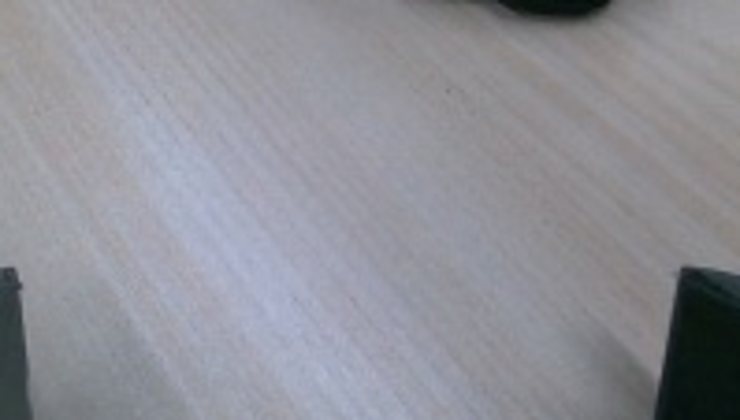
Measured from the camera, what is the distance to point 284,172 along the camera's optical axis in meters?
0.122

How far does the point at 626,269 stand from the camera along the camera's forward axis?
0.118 m

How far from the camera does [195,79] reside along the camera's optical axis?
0.426 ft

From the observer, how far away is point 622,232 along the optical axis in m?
0.121

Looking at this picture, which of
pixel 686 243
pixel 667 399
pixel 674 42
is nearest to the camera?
pixel 667 399

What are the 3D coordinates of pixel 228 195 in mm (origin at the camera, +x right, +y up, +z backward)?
(-21, 2, -119)

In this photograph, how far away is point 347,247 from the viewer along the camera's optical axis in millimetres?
116

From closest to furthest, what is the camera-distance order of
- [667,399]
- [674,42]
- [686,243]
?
[667,399] → [686,243] → [674,42]

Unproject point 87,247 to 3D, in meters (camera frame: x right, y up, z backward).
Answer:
(-0.040, -0.005, -0.111)

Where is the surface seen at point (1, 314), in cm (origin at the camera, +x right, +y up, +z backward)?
(-3.7, -1.0, -7.7)

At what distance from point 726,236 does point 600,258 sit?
19 mm

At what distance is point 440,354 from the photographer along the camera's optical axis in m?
0.108

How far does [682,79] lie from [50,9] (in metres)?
0.106

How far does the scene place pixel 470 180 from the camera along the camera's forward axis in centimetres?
12.4

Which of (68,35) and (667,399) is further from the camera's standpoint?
(68,35)

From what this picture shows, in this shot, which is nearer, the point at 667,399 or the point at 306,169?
the point at 667,399

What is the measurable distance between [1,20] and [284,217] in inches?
2.46

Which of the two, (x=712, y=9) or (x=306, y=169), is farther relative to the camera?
(x=712, y=9)

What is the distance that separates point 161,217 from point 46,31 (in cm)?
4.3

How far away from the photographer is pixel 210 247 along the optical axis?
113 millimetres

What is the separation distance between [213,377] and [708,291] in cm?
5.8

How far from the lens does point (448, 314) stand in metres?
0.112
